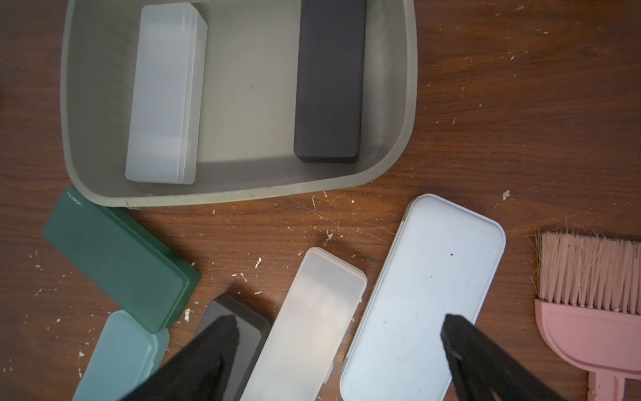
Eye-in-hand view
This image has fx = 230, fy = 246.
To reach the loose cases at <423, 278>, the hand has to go right.
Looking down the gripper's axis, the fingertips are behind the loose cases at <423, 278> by 0.096 m.
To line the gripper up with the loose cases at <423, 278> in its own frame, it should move 0.088 m right and 0.066 m down.
